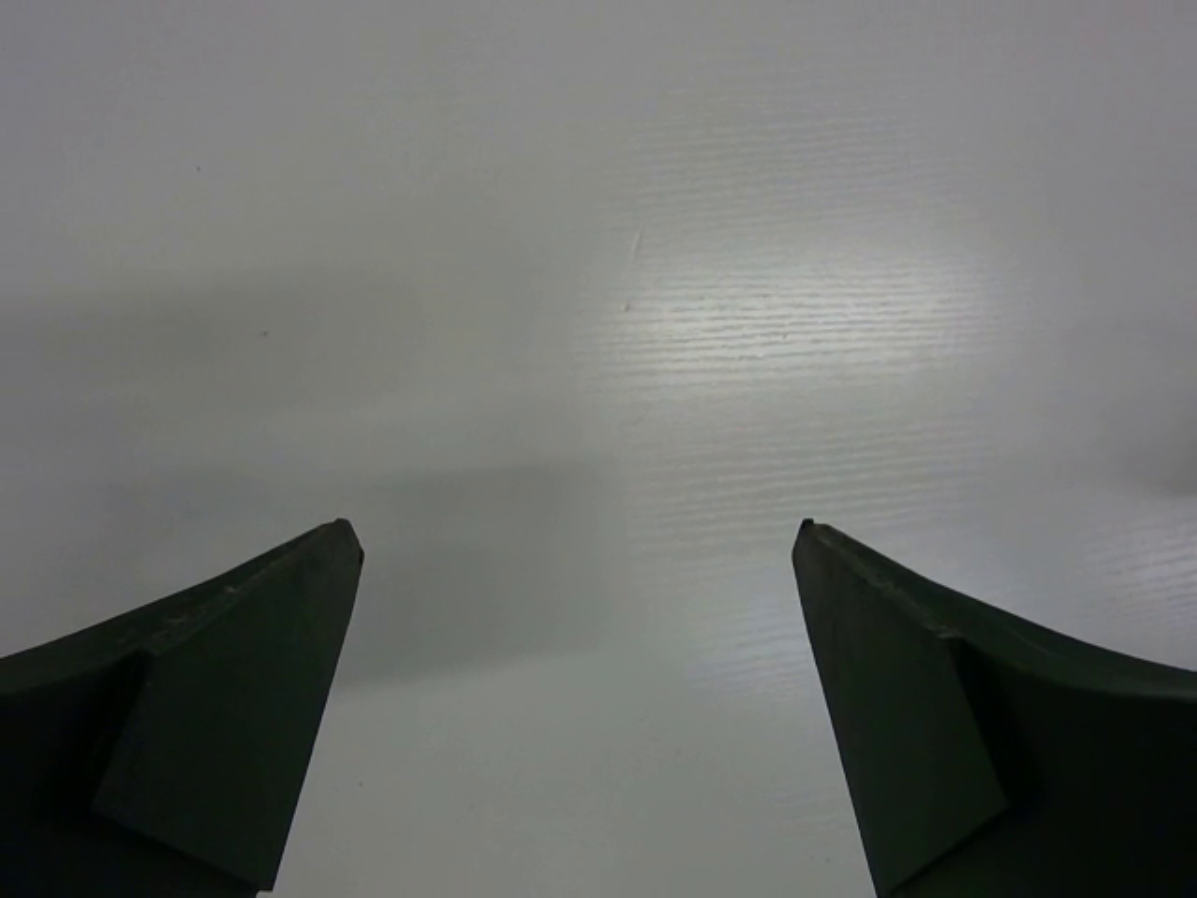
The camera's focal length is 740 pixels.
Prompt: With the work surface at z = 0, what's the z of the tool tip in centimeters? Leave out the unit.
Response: 10.5

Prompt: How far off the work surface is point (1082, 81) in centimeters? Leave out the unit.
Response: 0.0

